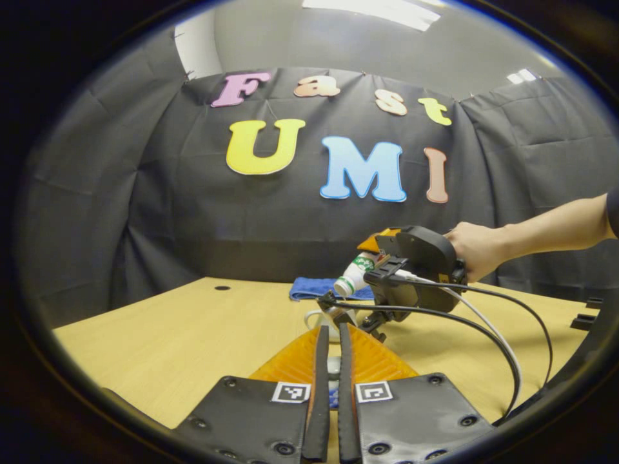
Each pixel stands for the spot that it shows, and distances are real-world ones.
Input: Please give distance of the spot at pixel (x=155, y=217) from the spot at pixel (x=167, y=236).
Output: Approx. 0.121 m.
Input: Are the camera and the spot at pixel (x=302, y=194) more than 0.6 m apart?
Output: Yes.
Input: Any idea how far the spot at pixel (x=234, y=196) is from the spot at pixel (x=302, y=194)?
Output: Approx. 0.280 m.
Input: ok so the spot at pixel (x=155, y=217) and the spot at pixel (x=407, y=94), which one is further away from the camera in this shot
Output: The spot at pixel (x=407, y=94).
Input: Between the spot at pixel (x=234, y=196) and the spot at pixel (x=290, y=325), what's closest to the camera?
Output: The spot at pixel (x=290, y=325).
Input: 1.1 m: is the spot at pixel (x=167, y=236) farther than that from the camera?
Output: No.
